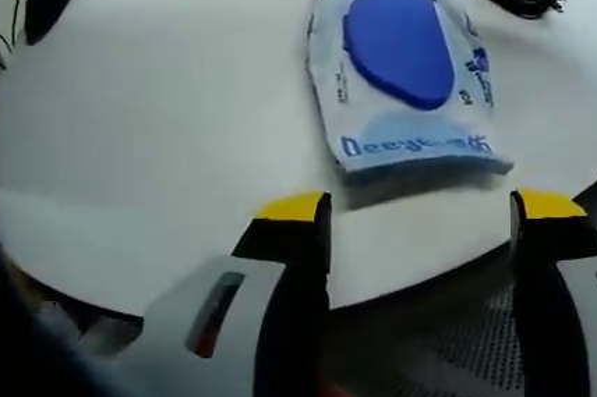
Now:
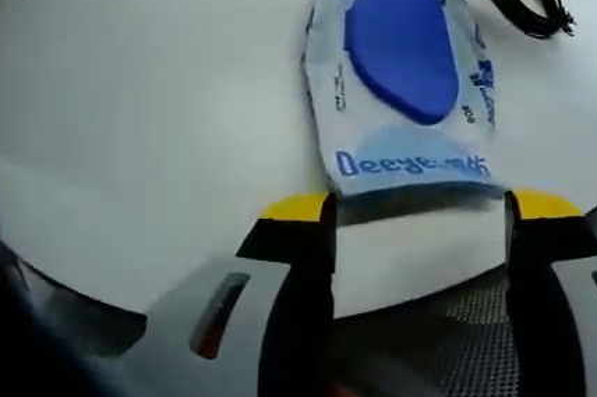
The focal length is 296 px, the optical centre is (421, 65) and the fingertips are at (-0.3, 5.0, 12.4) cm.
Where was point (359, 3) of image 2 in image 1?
[354, 9]
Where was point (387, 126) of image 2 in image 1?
[388, 113]
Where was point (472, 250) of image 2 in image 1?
[477, 227]
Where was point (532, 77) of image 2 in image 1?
[527, 57]
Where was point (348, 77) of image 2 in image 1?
[349, 73]
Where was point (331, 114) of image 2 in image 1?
[335, 106]
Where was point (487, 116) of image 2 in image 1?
[484, 97]
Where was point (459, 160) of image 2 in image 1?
[460, 140]
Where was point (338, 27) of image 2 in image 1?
[336, 31]
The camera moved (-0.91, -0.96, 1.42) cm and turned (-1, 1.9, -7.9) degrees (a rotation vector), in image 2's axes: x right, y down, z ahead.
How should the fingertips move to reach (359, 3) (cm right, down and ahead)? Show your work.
In image 1: (354, 9)
Lens distortion: too large to triangulate
Depth by eye ≈ 18.2 cm
Right of the camera ≈ -4.0 cm
Down from the camera ≈ -4.0 cm
Offset = (right, down, depth) - fingertips = (-4.0, -4.0, 18.2) - (-0.3, 5.0, 12.4) = (-3.7, -9.0, 5.8) cm
Between the fingers? no
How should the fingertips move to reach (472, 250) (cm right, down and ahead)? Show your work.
In image 1: (477, 227)
Lens distortion: too large to triangulate
Depth by eye ≈ 14.0 cm
Right of the camera ≈ 2.8 cm
Down from the camera ≈ 10.3 cm
Offset = (right, down, depth) - fingertips = (2.8, 10.3, 14.0) - (-0.3, 5.0, 12.4) = (3.1, 5.3, 1.6) cm
Between the fingers? no
